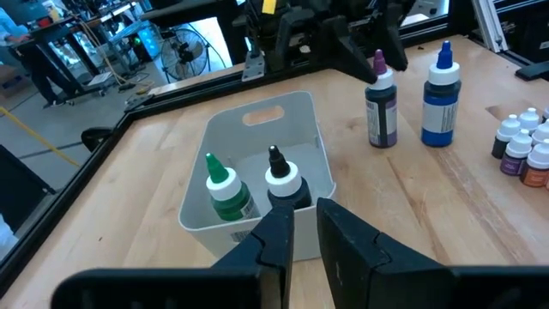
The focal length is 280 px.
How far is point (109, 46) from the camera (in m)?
3.705
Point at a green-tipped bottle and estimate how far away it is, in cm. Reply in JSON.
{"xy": [235, 207], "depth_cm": 23.5}
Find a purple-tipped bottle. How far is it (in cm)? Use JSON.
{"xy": [382, 90], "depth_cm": 30.5}
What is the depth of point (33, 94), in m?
4.396
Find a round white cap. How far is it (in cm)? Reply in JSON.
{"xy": [224, 190], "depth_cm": 22.6}
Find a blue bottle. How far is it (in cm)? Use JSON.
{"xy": [443, 85], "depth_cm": 27.9}
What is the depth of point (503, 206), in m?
0.251
